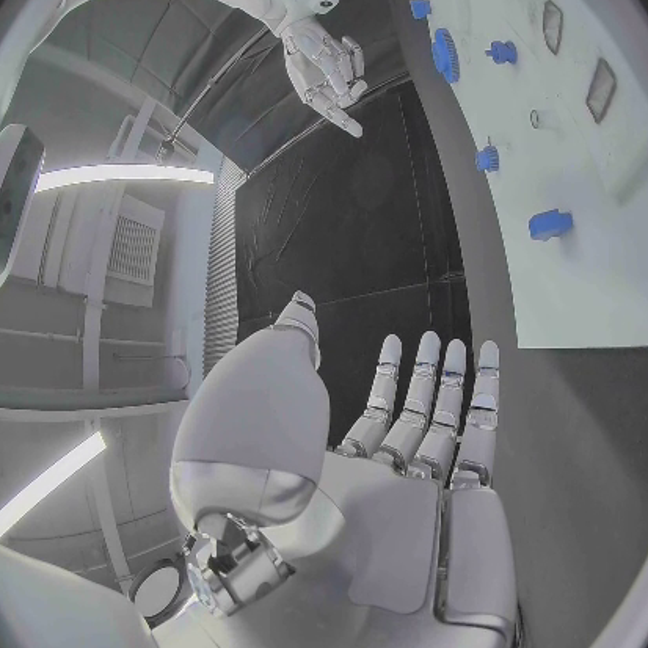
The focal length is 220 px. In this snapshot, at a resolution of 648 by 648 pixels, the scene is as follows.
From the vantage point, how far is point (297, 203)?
109.7cm

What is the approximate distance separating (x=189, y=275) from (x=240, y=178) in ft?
3.098

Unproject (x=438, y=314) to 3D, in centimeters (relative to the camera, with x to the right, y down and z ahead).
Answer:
(38.0, -2.7, 65.6)

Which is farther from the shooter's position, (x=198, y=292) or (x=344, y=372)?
(x=198, y=292)

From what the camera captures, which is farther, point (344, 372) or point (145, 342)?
point (145, 342)

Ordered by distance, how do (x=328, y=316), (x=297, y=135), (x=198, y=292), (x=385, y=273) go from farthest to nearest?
(x=198, y=292), (x=297, y=135), (x=328, y=316), (x=385, y=273)

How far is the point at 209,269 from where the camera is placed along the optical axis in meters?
1.826

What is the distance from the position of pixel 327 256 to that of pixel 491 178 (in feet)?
2.789

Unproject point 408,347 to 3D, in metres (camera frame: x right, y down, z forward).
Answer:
(0.300, 0.065, 0.725)

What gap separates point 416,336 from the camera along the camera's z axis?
70.4 centimetres

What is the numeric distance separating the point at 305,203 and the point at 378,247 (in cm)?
48.1

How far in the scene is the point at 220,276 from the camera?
168.3cm

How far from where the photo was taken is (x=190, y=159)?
2.009m

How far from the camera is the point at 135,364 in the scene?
72.10 inches

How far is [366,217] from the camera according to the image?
843mm

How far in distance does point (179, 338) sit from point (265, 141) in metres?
1.696

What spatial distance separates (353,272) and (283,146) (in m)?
0.925

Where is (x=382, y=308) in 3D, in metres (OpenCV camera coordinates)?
(0.221, -0.049, 0.802)

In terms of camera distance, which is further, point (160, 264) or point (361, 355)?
point (160, 264)

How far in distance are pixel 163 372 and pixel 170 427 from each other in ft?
1.581

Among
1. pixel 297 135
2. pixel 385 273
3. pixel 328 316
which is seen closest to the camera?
pixel 385 273

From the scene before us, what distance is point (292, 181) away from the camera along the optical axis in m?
1.123

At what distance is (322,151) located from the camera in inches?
39.04
